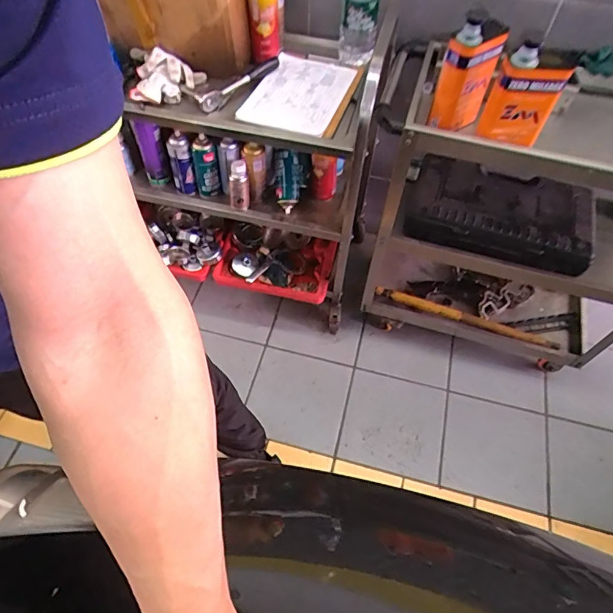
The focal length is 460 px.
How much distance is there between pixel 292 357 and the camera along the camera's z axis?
5.109ft

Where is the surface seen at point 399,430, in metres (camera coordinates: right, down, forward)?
(0.292, 0.388, 1.443)

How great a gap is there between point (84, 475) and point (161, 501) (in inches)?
1.78

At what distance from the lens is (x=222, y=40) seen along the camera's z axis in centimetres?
107.9

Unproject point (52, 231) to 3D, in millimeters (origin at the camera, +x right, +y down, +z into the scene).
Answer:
(-106, -31, 189)

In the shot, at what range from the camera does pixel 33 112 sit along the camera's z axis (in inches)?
6.73

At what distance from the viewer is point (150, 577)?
27.6 centimetres

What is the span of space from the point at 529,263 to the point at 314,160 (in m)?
0.63

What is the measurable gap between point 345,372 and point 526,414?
593 mm

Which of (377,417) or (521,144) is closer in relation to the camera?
(521,144)

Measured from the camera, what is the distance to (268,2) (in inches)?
42.00

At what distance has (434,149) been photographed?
1058 mm

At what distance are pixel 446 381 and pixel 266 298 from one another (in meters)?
0.68

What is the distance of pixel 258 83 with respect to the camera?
114.2 centimetres

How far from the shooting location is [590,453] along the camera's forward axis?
1.43m

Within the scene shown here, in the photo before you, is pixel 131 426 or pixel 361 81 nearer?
pixel 131 426

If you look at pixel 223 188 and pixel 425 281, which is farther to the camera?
pixel 425 281

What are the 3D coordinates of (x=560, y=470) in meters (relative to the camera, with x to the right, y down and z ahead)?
(0.772, 0.499, 1.411)

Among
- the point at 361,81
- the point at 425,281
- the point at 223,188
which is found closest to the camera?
the point at 361,81

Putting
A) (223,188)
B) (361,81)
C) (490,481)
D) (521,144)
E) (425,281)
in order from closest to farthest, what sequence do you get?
(521,144) → (361,81) → (223,188) → (490,481) → (425,281)

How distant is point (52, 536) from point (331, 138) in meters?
0.93

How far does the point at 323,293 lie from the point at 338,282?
64mm

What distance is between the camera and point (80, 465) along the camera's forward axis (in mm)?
247
